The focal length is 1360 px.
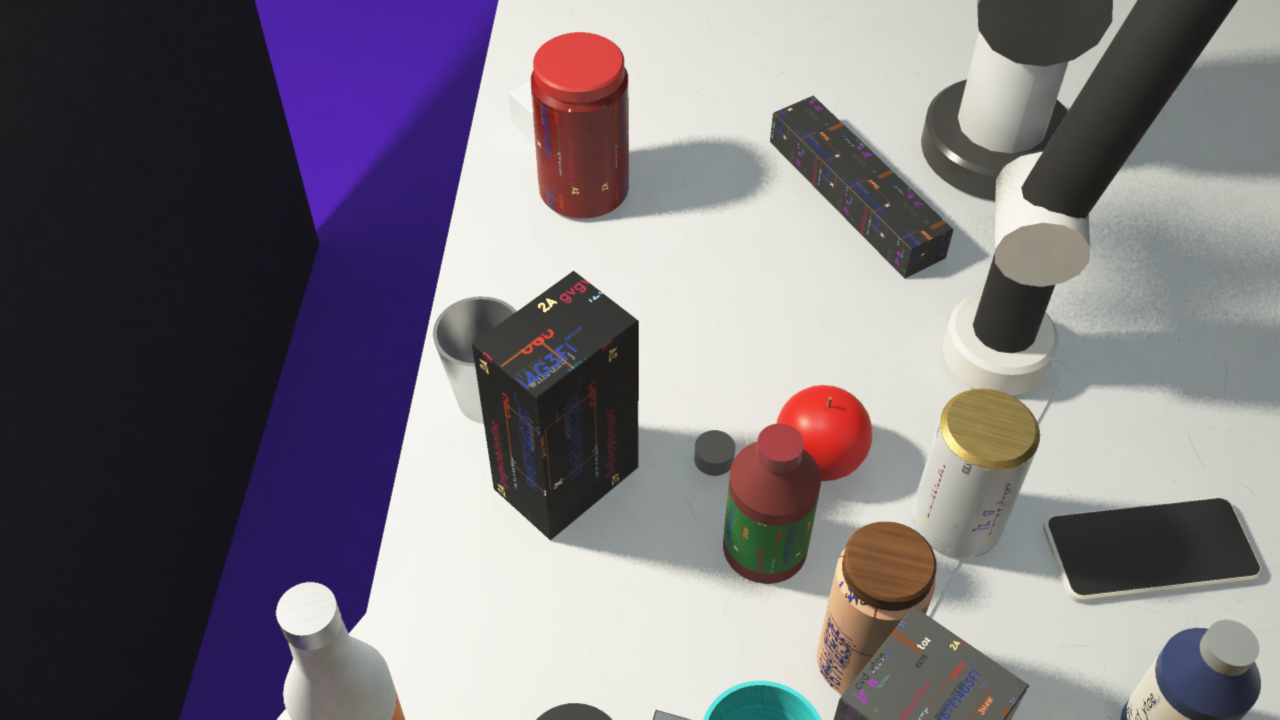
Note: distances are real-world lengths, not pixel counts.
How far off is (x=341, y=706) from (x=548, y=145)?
53.9cm

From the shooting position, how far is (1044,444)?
104.3 centimetres

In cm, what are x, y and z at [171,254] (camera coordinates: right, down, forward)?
(-51.2, -11.5, 148.7)

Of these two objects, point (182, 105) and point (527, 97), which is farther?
point (182, 105)

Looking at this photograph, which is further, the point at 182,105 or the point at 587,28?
the point at 182,105

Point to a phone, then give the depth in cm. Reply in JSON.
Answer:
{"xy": [1151, 549], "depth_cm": 97.7}

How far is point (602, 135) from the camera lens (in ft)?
3.644

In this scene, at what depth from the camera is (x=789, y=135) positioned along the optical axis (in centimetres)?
121.2

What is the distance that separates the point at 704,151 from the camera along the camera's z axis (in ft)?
4.073

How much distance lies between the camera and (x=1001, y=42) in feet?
3.554

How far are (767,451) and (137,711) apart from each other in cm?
91.7

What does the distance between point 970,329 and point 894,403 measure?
8.3 centimetres

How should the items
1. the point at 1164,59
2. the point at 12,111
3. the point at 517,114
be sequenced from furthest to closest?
the point at 517,114 > the point at 12,111 > the point at 1164,59

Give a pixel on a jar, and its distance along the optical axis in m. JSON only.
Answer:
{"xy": [872, 596], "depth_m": 0.804}

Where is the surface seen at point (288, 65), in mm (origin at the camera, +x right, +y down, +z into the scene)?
(-597, -500, 2313)

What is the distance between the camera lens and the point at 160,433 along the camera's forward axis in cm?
148.6

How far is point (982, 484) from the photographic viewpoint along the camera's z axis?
0.899 m

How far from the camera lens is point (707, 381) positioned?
107.6 centimetres

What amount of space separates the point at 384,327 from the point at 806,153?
0.927m
